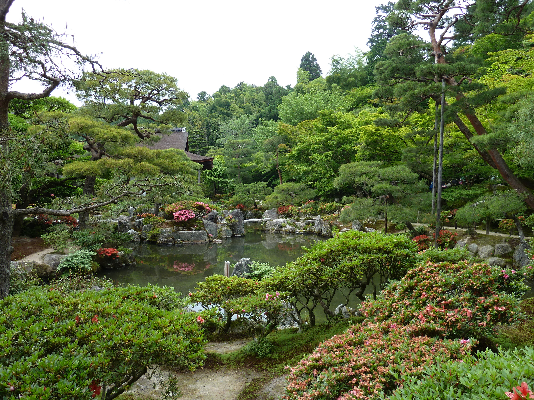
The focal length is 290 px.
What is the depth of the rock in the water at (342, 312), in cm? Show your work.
Edge pixels: (334, 313), (350, 313)
Physical size ≈ 23.7 cm
Size in pixels = 350 - 334 = 16 px
Depth = focal length · physical size / size in pixels = 290 · 23.7 / 16 = 429.6 cm
